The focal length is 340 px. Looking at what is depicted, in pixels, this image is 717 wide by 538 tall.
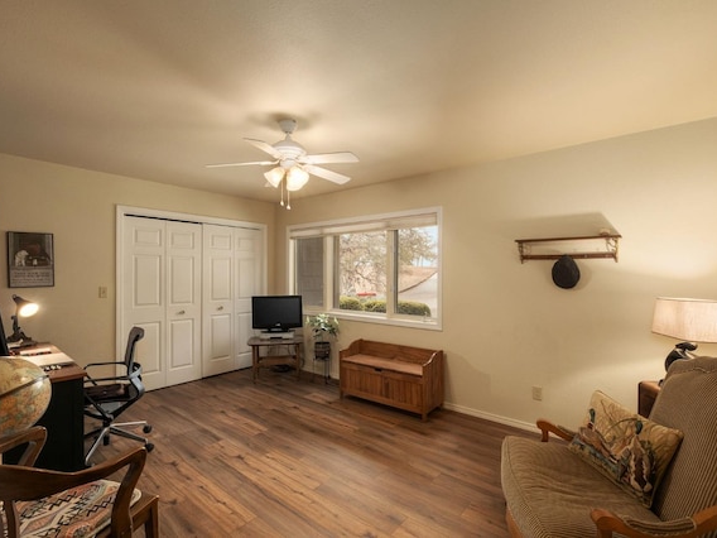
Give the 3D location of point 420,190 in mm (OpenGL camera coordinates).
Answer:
(708, 885, -3776)

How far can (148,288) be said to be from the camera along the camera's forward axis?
4.17 meters

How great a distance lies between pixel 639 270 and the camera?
2.55 meters

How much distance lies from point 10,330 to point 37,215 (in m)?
1.11

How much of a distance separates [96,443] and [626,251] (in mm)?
4405

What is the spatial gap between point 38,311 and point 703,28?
5.26 metres

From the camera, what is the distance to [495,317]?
3.25 meters

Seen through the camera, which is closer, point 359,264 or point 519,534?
point 519,534

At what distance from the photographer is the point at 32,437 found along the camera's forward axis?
4.68 feet

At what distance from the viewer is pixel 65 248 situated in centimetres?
359

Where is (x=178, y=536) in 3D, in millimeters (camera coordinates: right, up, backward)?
(-975, -1454, -1881)

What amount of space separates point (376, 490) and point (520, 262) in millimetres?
2238

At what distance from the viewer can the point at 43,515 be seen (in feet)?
4.22

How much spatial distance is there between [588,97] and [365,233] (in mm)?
2759

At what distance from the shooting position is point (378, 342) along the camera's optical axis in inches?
162

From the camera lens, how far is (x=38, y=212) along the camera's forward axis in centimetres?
344

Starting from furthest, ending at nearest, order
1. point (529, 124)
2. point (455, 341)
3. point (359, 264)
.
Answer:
point (359, 264), point (455, 341), point (529, 124)

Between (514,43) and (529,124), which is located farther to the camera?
(529,124)

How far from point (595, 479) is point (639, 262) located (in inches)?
67.9

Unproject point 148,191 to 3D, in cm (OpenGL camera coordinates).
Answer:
(-251, 93, -415)

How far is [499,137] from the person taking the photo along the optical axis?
8.79 ft

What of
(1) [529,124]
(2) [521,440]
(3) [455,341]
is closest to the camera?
(2) [521,440]

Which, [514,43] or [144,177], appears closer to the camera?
[514,43]
